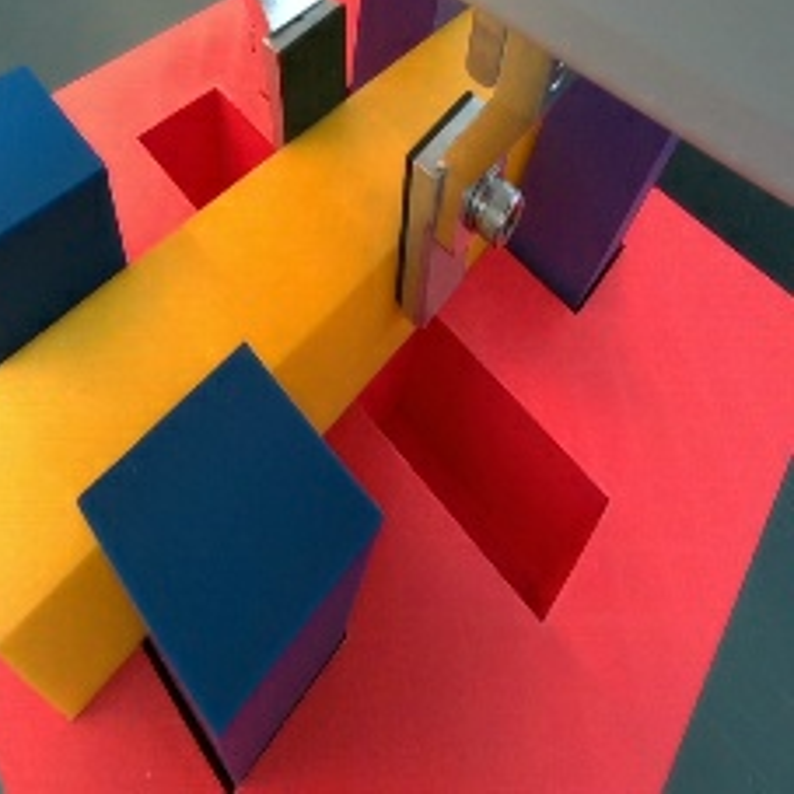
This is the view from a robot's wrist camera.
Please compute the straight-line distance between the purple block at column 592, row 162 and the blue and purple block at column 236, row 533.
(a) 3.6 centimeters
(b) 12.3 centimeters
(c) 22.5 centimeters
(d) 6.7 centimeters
b
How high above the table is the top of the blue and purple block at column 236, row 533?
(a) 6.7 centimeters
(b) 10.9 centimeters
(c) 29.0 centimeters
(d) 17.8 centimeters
b
